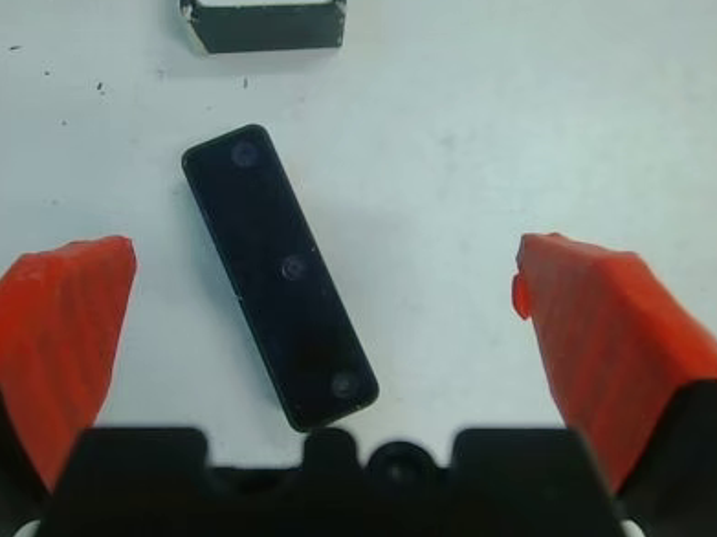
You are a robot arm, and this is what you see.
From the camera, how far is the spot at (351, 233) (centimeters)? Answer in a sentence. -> The depth of the spot at (351, 233) is 17.6 centimeters.
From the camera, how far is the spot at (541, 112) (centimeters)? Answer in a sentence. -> The depth of the spot at (541, 112) is 18.6 centimeters.
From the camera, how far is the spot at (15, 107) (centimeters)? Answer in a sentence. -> The depth of the spot at (15, 107) is 17.3 centimeters.
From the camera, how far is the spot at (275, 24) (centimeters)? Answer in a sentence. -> The depth of the spot at (275, 24) is 16.9 centimeters.
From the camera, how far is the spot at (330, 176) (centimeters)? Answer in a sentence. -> The depth of the spot at (330, 176) is 17.8 centimeters.
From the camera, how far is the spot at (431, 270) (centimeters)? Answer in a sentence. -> The depth of the spot at (431, 270) is 17.7 centimeters.
